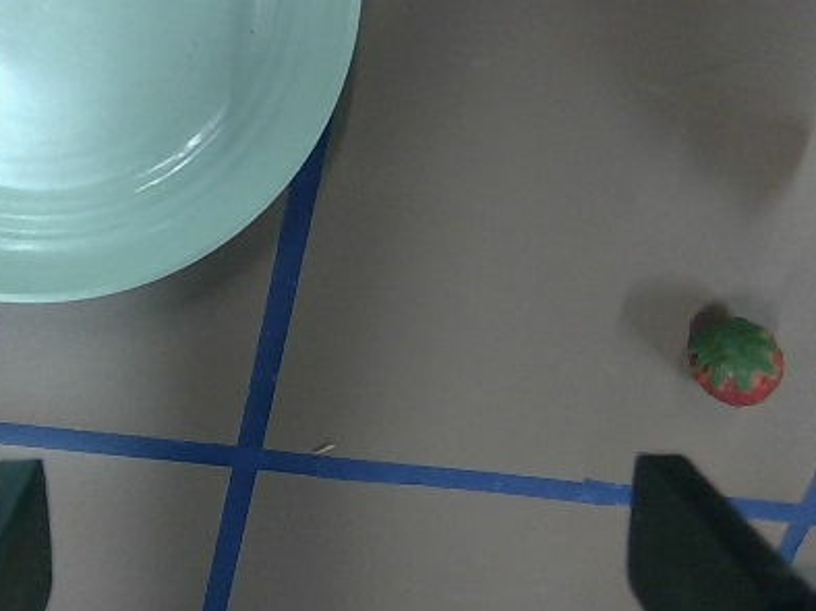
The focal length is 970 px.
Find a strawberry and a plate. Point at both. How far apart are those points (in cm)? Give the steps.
Strawberry: at (736, 361), depth ≈ 33.6 cm
Plate: at (9, 11), depth ≈ 28.7 cm
Gap in the image plane ≈ 26.4 cm
Depth gap = 33.6 - 28.7 = 4.9 cm
Total distance = √(gap in the image plane² + depth gap²) = √(26.4² + 4.9²) = 26.9 cm
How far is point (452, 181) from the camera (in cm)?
32.7
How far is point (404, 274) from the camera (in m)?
0.341
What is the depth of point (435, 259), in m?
0.339
